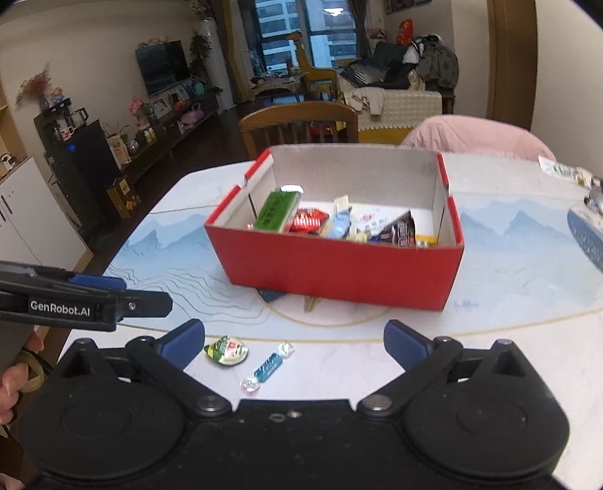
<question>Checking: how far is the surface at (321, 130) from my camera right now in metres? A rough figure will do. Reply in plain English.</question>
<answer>The depth at the surface at (321, 130) is 2.3m.</answer>
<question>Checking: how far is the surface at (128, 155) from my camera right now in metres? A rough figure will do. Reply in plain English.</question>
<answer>The depth at the surface at (128, 155) is 2.3m.</answer>
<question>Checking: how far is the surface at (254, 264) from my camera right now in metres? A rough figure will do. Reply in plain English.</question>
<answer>The depth at the surface at (254, 264) is 0.3m.</answer>
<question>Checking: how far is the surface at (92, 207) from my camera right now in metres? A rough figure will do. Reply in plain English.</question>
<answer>The depth at the surface at (92, 207) is 1.9m.</answer>
